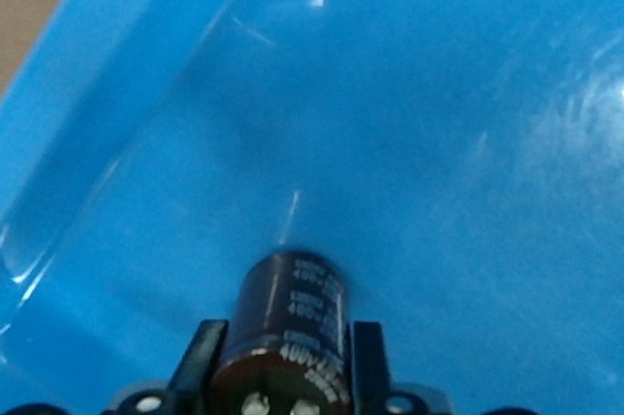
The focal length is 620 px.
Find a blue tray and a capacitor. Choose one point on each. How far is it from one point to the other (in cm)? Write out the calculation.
Blue tray: pixel (53, 155), depth ≈ 13.4 cm
Capacitor: pixel (281, 380), depth ≈ 12.4 cm
Difference across the image ≈ 6.8 cm
Depth difference = 13.4 - 12.4 = 1.0 cm
Total distance = √(difference across the image² + depth difference²) = √(6.8² + 1.0²) = 6.9 cm
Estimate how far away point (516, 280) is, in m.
0.17
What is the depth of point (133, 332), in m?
0.17
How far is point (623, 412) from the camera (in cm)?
17.8
